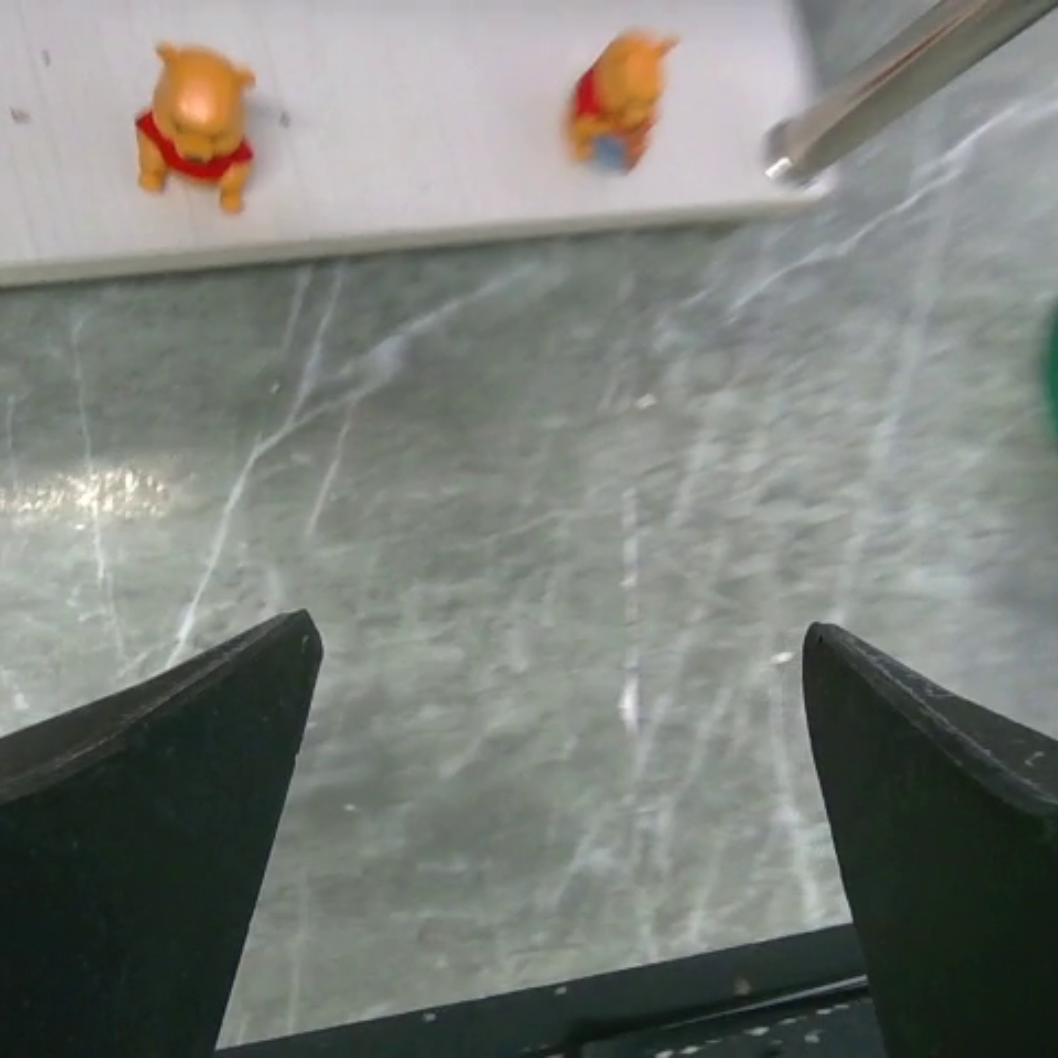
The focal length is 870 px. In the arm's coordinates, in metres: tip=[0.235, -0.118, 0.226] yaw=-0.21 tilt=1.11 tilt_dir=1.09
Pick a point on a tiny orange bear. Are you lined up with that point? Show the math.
Tiny orange bear: at (192, 126)
Where the gripper would land, going straight down: (320, 656)
Error right in the picture ≈ -0.063 m
Error up in the picture ≈ 0.137 m
Picture right, in the arm's axes = (cos(yaw), sin(yaw)) = (cos(-0.21), sin(-0.21)) = (0.978, -0.208)
Picture up, in the arm's axes = (-sin(yaw), cos(yaw)) = (0.208, 0.978)
Move = error right * picture right + error up * picture up = -0.063 * (0.978, -0.208) + 0.137 * (0.208, 0.978) = (-0.033, 0.147) m
Goal = tip + move = (0.235, -0.118) + (-0.033, 0.147) = (0.202, 0.029) m
Length of the move = sqrt((-0.033)^2 + 0.147^2) = 0.151 m
Lined up (within 0.02 m)? 0.151 >= 0.02, so no
